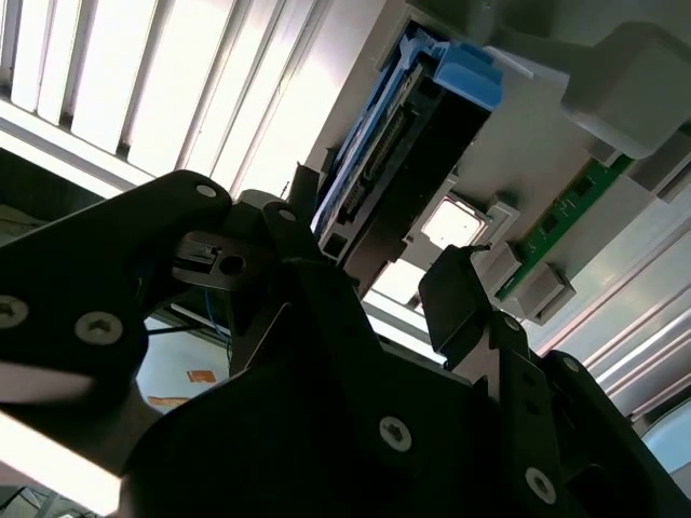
(1) Compute the norm of the vector from the spot at (622, 245) to the spot at (387, 362). I need it in centimetres.
Solution: Around 28.9 cm, point to point.
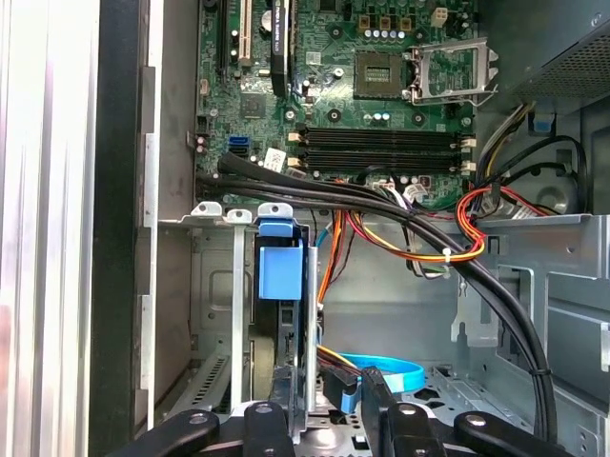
(2) Compute the norm of the vector from the spot at (457, 252) to the spot at (535, 303). I need it in centimetres.
Solution: Around 6.0 cm, point to point.
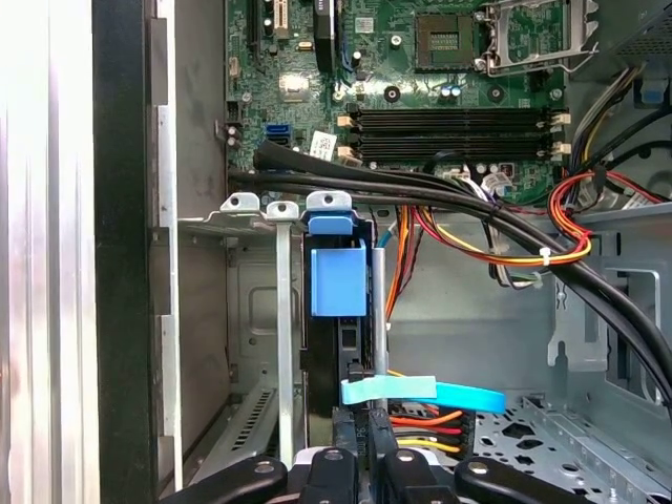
(3) Compute the norm of the vector from the spot at (316, 99) to the spot at (161, 30). I need it in centimetres.
Solution: Around 16.0 cm, point to point.
